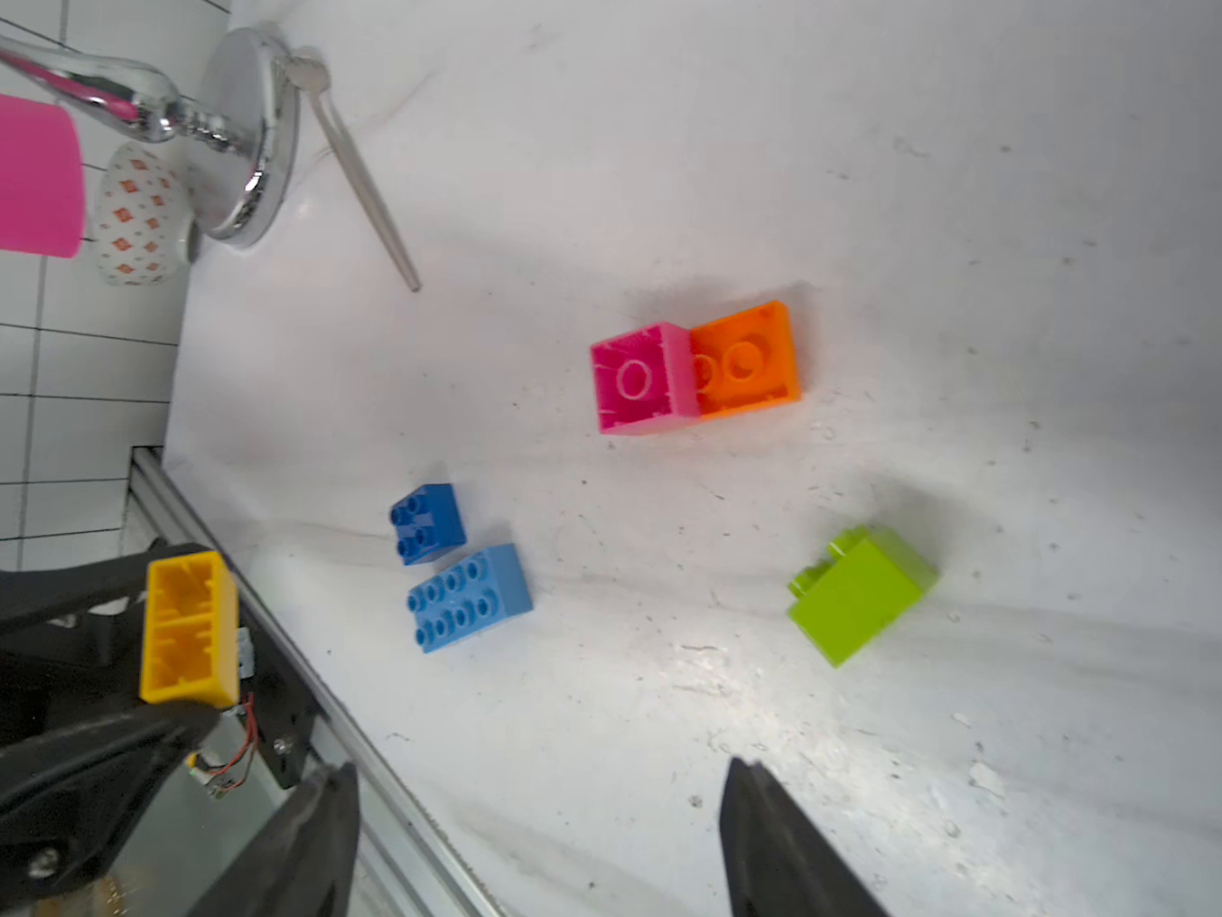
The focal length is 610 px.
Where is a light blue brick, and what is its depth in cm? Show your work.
Location: (469, 609)
Opposite edges: (453, 565), (481, 630)
Apparent size = sqrt((481 - 453)**2 + (630 - 565)**2) = 71 px
Physical size ~ 3.1 cm
Distance from the camera = focal length * physical size / apparent size = 610 * 3.1 / 71 = 26.6 cm
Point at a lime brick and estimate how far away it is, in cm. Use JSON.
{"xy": [861, 592], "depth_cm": 16.6}
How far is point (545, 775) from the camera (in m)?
0.278
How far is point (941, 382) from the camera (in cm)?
18.0
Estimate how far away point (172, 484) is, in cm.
58.8
